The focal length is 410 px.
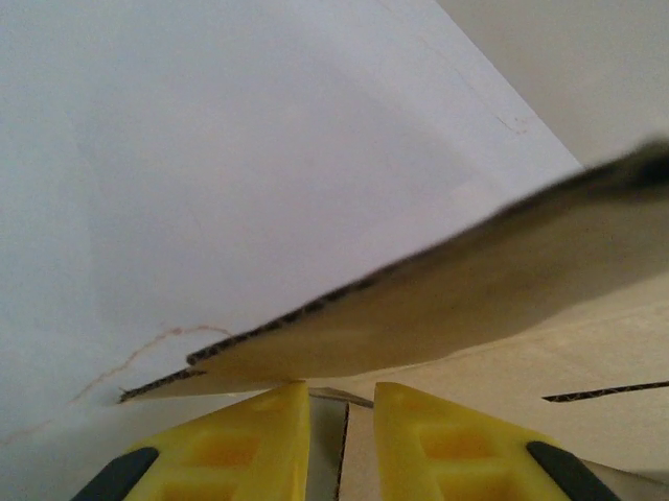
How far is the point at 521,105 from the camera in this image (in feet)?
1.216

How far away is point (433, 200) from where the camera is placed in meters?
0.214

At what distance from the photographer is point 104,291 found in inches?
3.88

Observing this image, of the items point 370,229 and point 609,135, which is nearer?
point 370,229

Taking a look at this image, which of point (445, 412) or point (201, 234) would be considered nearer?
point (445, 412)

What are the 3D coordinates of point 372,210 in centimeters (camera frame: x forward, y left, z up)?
(17.8, -1.6, 1.7)

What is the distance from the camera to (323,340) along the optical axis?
73 mm

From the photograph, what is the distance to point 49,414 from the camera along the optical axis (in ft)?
0.277

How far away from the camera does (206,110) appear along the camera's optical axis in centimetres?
13.6

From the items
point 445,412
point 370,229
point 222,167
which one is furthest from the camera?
point 370,229

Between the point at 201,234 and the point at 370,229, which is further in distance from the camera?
the point at 370,229

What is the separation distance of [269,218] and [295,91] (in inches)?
2.47

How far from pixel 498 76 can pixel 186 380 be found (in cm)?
36.1

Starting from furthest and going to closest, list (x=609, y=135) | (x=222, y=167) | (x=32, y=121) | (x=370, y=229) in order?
(x=609, y=135)
(x=370, y=229)
(x=222, y=167)
(x=32, y=121)

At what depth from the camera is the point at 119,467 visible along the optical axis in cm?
5.9

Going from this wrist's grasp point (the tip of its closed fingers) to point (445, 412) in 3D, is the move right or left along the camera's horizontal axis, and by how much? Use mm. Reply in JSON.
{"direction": "right", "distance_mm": 19}

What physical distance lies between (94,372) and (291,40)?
15.1 cm

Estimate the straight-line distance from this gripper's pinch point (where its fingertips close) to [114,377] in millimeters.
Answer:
53

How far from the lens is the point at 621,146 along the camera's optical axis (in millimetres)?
464

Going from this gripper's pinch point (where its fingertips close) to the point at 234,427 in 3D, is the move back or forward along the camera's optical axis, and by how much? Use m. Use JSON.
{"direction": "back", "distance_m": 0.022}

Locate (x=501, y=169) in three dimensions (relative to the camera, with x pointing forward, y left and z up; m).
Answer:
(0.290, -0.118, 0.057)

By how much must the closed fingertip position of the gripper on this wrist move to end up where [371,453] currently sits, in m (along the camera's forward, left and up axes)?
(0.043, -0.011, -0.033)

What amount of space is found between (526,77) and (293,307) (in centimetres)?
38.3

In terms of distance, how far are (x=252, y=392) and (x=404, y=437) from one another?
0.056m

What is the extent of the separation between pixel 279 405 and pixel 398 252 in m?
0.113

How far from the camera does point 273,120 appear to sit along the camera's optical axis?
0.155 meters

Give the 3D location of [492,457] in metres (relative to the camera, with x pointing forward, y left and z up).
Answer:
(0.061, -0.024, -0.031)
